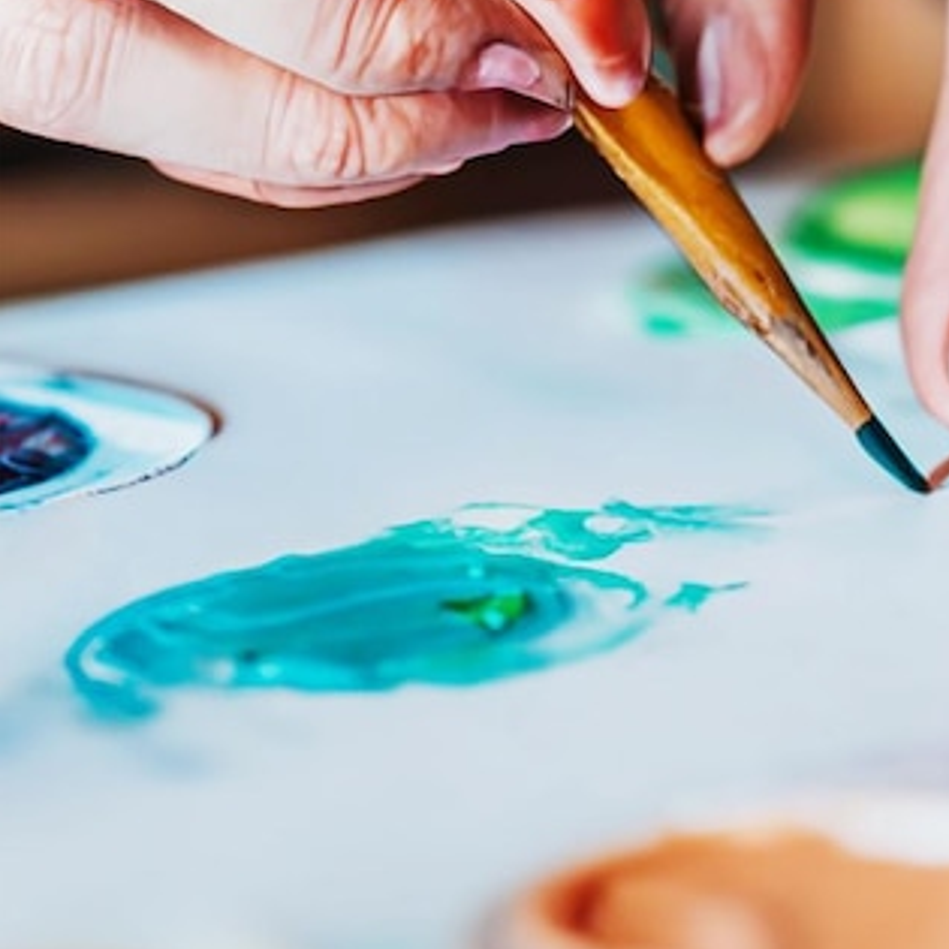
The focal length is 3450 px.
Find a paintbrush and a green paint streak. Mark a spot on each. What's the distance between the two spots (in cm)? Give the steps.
Paintbrush: at (649, 164), depth ≈ 36.5 cm
Green paint streak: at (399, 607), depth ≈ 32.7 cm
Difference in the image plane ≈ 4.5 cm
Depth difference = 36.5 − 32.7 = 3.8 cm
Straight-line distance = √(difference in the image plane² + depth difference²) = √(4.5² + 3.8²) = 5.9 cm
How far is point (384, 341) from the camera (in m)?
0.41
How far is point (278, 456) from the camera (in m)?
0.37
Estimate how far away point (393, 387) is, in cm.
39.1
